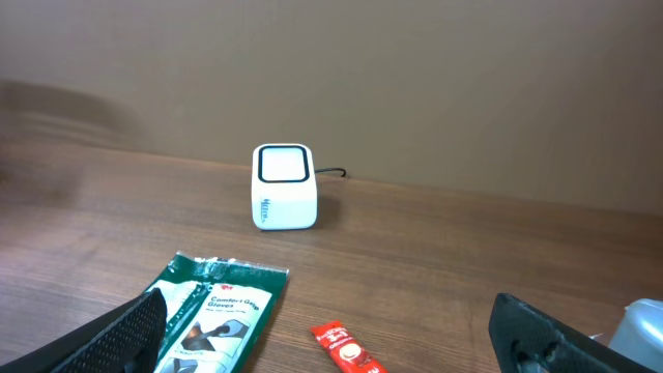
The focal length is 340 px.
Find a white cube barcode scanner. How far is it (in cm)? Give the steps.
Location: (284, 191)
Endpoints: (252, 187), (315, 187)
Apparent size = 315 − 252 = 63 px
Physical size ≈ 8.5 cm
Distance = focal length × physical size / apparent size = 340 × 8.5 / 63 = 45.9 cm
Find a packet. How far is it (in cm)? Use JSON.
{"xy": [222, 291], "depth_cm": 33.5}
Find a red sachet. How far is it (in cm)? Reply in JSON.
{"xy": [348, 353], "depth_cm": 28.3}
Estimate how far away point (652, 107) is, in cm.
48.9
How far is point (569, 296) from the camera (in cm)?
37.2
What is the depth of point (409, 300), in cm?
35.6
